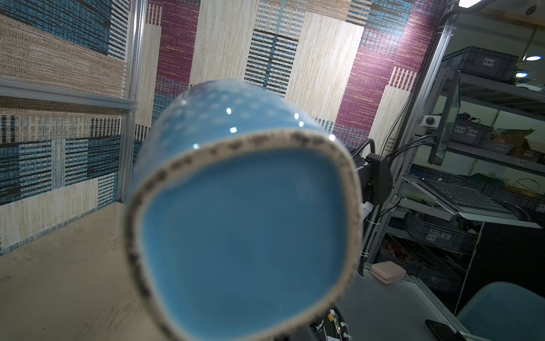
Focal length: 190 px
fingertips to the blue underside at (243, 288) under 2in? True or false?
True
